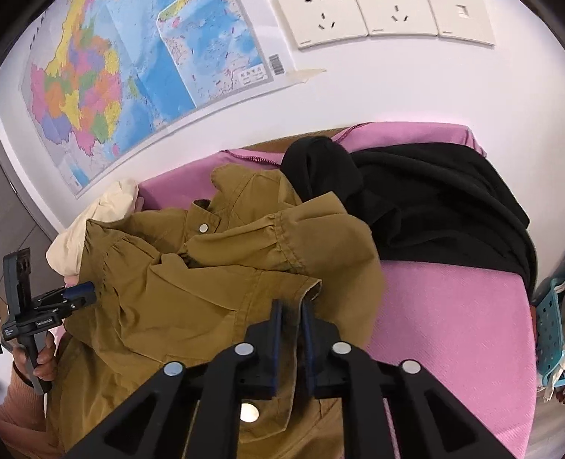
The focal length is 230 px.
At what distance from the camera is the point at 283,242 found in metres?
0.15

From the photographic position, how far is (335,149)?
20.7cm

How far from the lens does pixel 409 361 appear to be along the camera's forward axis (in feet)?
0.21

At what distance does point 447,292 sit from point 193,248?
0.22m

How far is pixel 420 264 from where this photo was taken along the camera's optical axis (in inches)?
6.64

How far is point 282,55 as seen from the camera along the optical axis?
0.23 meters

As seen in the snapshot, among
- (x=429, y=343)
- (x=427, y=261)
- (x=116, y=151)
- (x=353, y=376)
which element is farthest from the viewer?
(x=116, y=151)

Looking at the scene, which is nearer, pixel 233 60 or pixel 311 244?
pixel 311 244

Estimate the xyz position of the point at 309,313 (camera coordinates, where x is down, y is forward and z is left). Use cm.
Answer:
(4.0, 10.5, -1.3)

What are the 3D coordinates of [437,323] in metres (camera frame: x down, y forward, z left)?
(0.063, 0.123, -0.109)

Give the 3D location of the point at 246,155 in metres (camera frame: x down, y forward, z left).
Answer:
(-0.109, 0.318, 0.053)

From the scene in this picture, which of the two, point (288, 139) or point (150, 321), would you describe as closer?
point (150, 321)

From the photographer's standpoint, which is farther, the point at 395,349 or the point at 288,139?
the point at 288,139

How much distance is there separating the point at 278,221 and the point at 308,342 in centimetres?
9.5

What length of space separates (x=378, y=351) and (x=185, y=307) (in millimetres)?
157

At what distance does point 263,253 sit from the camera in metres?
0.16

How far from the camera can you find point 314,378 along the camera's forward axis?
6.3 centimetres

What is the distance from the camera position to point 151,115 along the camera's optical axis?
0.33m

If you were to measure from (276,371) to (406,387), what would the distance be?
4.5 centimetres

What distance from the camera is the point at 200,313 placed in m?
0.17

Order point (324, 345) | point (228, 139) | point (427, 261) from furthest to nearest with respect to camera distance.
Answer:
1. point (228, 139)
2. point (427, 261)
3. point (324, 345)

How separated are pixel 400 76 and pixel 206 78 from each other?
26.0cm

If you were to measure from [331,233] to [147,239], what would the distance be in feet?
0.97
